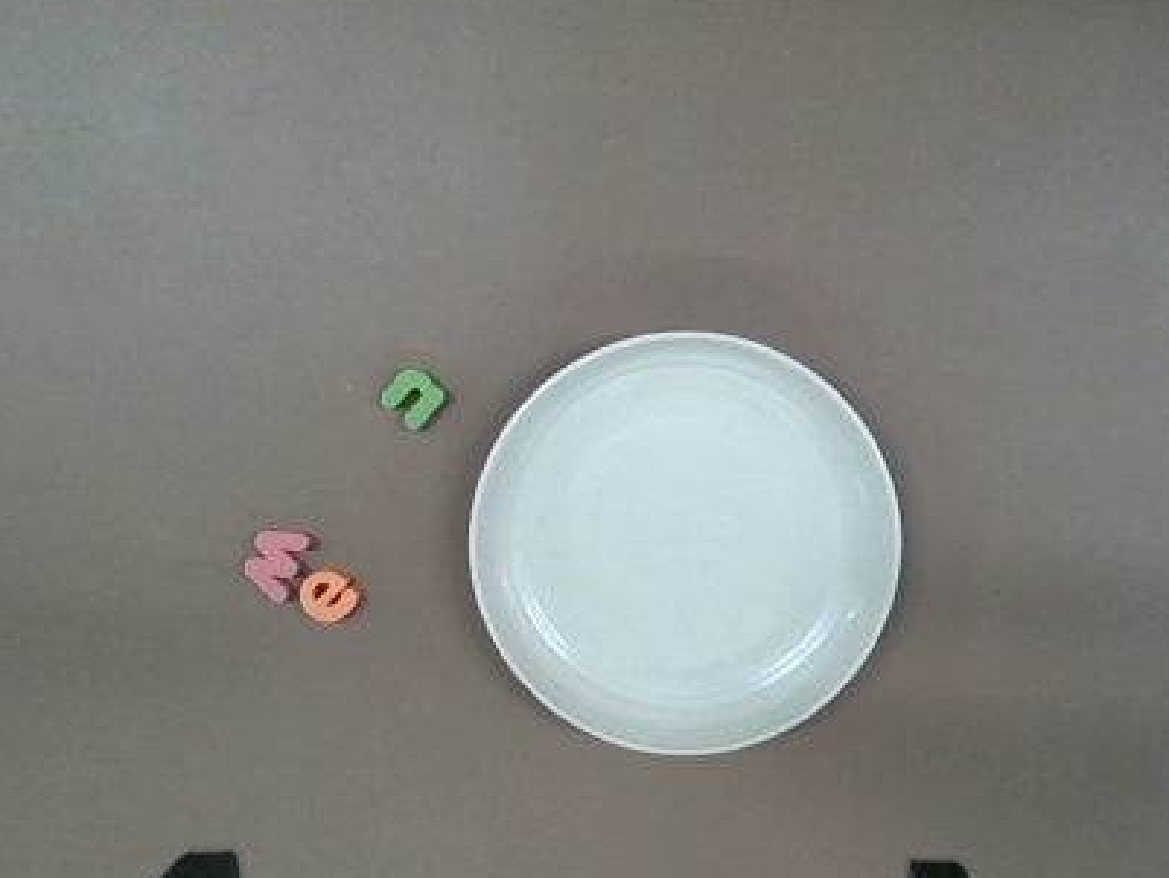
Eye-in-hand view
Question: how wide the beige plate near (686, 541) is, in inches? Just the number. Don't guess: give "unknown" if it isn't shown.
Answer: 7.9

